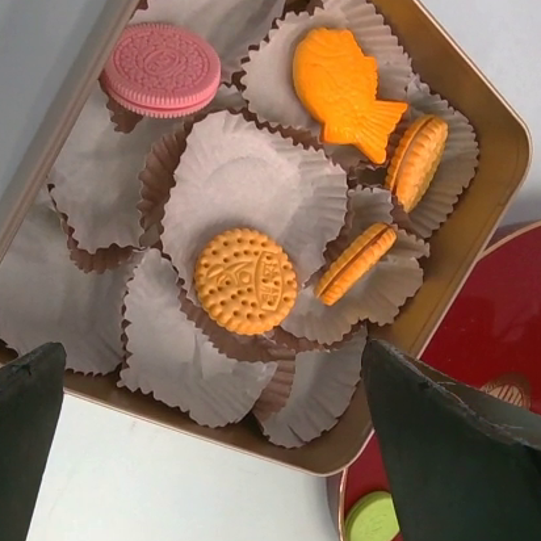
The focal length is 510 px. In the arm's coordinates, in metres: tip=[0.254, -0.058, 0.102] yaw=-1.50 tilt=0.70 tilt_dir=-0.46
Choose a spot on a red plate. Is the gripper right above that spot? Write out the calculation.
Red plate: pixel (536, 327)
Spot straight below the gripper: (146, 290)
Gap right in the picture ~ 0.281 m
Gap up in the picture ~ -0.068 m
Picture right, in the arm's axes = (cos(yaw), sin(yaw)) = (cos(-1.50), sin(-1.50)) = (0.071, -0.997)
Picture up, in the arm's axes = (-sin(yaw), cos(yaw)) = (0.997, 0.071)
Move = gap right * picture right + gap up * picture up = 0.281 * (0.071, -0.997) + (-0.068) * (0.997, 0.071) = (-0.048, -0.285) m
Goal = tip + move = (0.254, -0.058) + (-0.048, -0.285) = (0.206, -0.343) m
Distance to move = sqrt((-0.048)**2 + (-0.285)**2) = 0.289 m
Lined up (within 0.02 m)? 0.289 >= 0.02, so no
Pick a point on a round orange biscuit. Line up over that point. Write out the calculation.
Round orange biscuit: pixel (244, 277)
Spot straight below the gripper: (146, 290)
Gap right in the picture ~ 0.044 m
Gap up in the picture ~ 0.000 m
Picture right, in the arm's axes = (cos(yaw), sin(yaw)) = (cos(-1.50), sin(-1.50)) = (0.071, -0.997)
Picture up, in the arm's axes = (-sin(yaw), cos(yaw)) = (0.997, 0.071)
Move = gap right * picture right + gap up * picture up = 0.044 * (0.071, -0.997) + 0.000 * (0.997, 0.071) = (0.003, -0.044) m
Goal = tip + move = (0.254, -0.058) + (0.003, -0.044) = (0.257, -0.102) m
Distance to move = sqrt(0.003**2 + (-0.044)**2) = 0.044 m
Lined up before the move (within 0.02 m)? 0.044 >= 0.02, so no
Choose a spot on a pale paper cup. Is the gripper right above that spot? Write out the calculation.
Pale paper cup: pixel (175, 365)
Spot straight below the gripper: (146, 290)
Gap right in the picture ~ 0.012 m
Gap up in the picture ~ -0.038 m
Picture right, in the arm's axes = (cos(yaw), sin(yaw)) = (cos(-1.50), sin(-1.50)) = (0.071, -0.997)
Picture up, in the arm's axes = (-sin(yaw), cos(yaw)) = (0.997, 0.071)
Move = gap right * picture right + gap up * picture up = 0.012 * (0.071, -0.997) + (-0.038) * (0.997, 0.071) = (-0.037, -0.015) m
Goal = tip + move = (0.254, -0.058) + (-0.037, -0.015) = (0.217, -0.073) m
Distance to move = sqrt((-0.037)**2 + (-0.015)**2) = 0.040 m
Lined up (within 0.02 m)? 0.040 >= 0.02, so no
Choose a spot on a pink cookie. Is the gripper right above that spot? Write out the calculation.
Pink cookie: pixel (163, 70)
Spot straight below the gripper: (146, 290)
Gap right in the picture ~ 0.008 m
Gap up in the picture ~ 0.084 m
Picture right, in the arm's axes = (cos(yaw), sin(yaw)) = (cos(-1.50), sin(-1.50)) = (0.071, -0.997)
Picture up, in the arm's axes = (-sin(yaw), cos(yaw)) = (0.997, 0.071)
Move = gap right * picture right + gap up * picture up = 0.008 * (0.071, -0.997) + 0.084 * (0.997, 0.071) = (0.084, -0.002) m
Goal = tip + move = (0.254, -0.058) + (0.084, -0.002) = (0.338, -0.060) m
Distance to move = sqrt(0.084**2 + (-0.002)**2) = 0.084 m
Lined up (within 0.02 m)? 0.084 >= 0.02, so no
